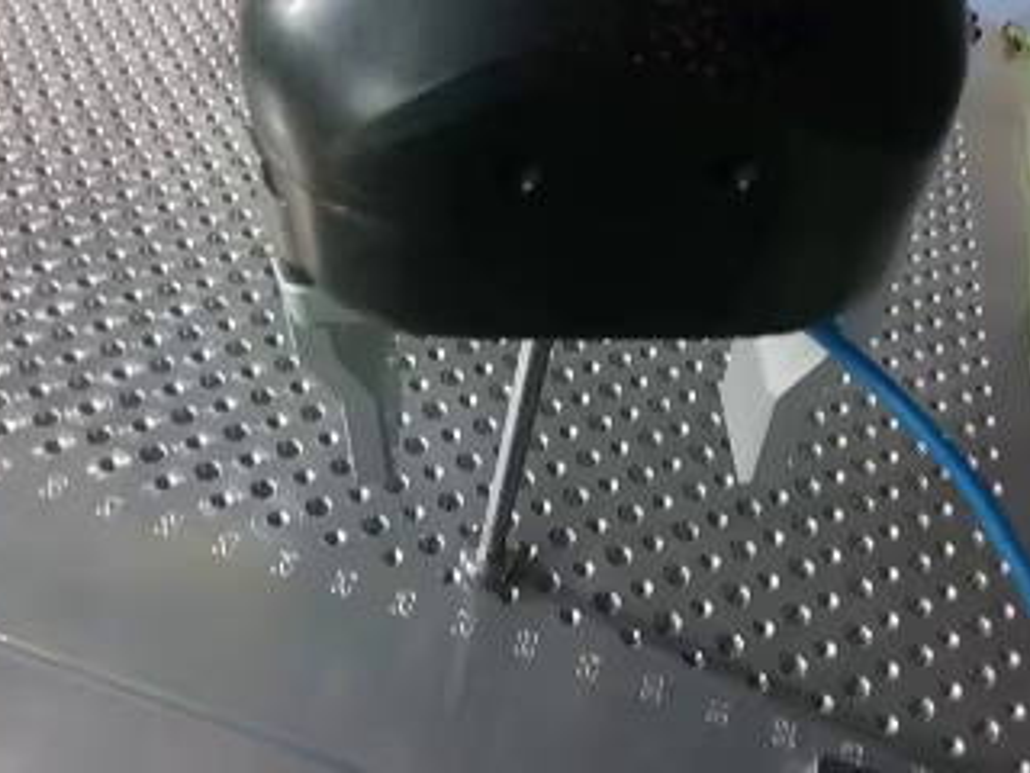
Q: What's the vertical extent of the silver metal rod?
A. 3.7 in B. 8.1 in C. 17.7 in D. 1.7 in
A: A.
